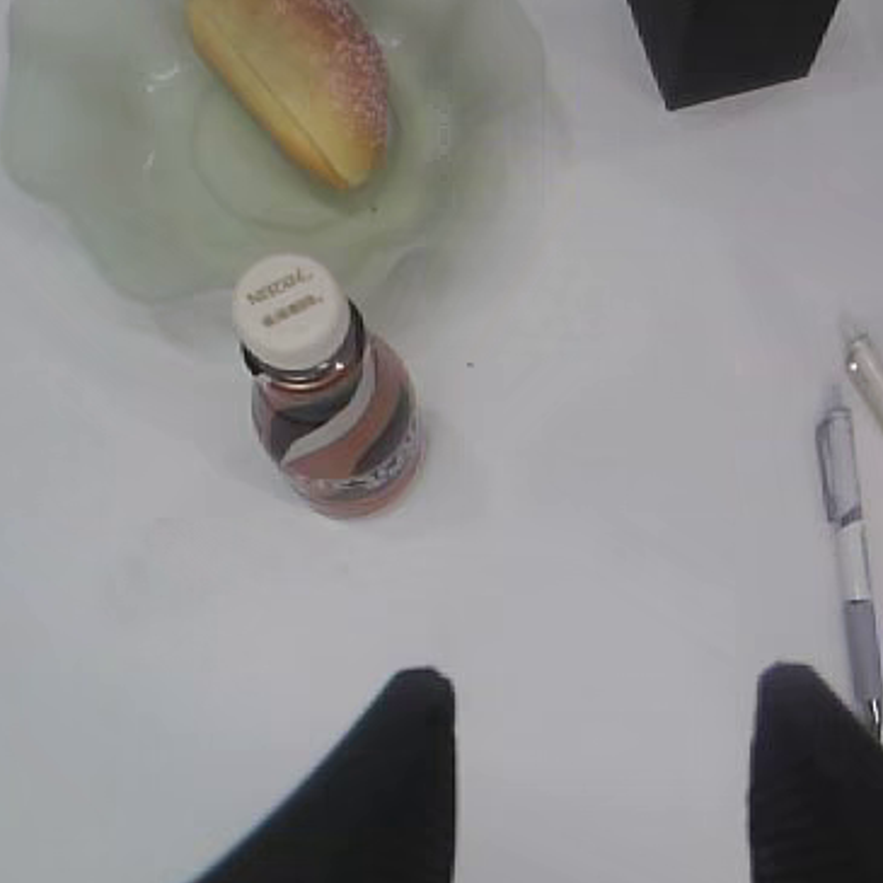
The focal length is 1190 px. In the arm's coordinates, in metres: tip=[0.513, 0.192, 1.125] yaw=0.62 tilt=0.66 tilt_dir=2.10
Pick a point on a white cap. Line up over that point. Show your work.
White cap: at (286, 308)
Spot straight below the gripper: (526, 782)
Error right in the image ~ -0.075 m
Error up in the image ~ 0.130 m
Image right, in the arm's axes = (cos(yaw), sin(yaw)) = (cos(0.62), sin(0.62)) = (0.814, 0.581)
Image up, in the arm's axes = (-sin(yaw), cos(yaw)) = (-0.581, 0.814)
Move = error right * image right + error up * image up = -0.075 * (0.814, 0.581) + 0.130 * (-0.581, 0.814) = (-0.137, 0.062) m
New position = tip + move = (0.513, 0.192) + (-0.137, 0.062) = (0.376, 0.254) m
Length of the move = sqrt((-0.137)**2 + 0.062**2) = 0.150 m
Lined up before the move (within 0.02 m)? 0.150 >= 0.02, so no
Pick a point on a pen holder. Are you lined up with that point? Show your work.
Pen holder: at (734, 20)
Spot straight below the gripper: (526, 782)
Error right in the image ~ 0.078 m
Error up in the image ~ 0.308 m
Image right, in the arm's axes = (cos(yaw), sin(yaw)) = (cos(0.62), sin(0.62)) = (0.814, 0.581)
Image up, in the arm's axes = (-sin(yaw), cos(yaw)) = (-0.581, 0.814)
Move = error right * image right + error up * image up = 0.078 * (0.814, 0.581) + 0.308 * (-0.581, 0.814) = (-0.115, 0.296) m
New position = tip + move = (0.513, 0.192) + (-0.115, 0.296) = (0.398, 0.488) m
Length of the move = sqrt((-0.115)**2 + 0.296**2) = 0.318 m
Lined up (within 0.02 m)? 0.318 >= 0.02, so no
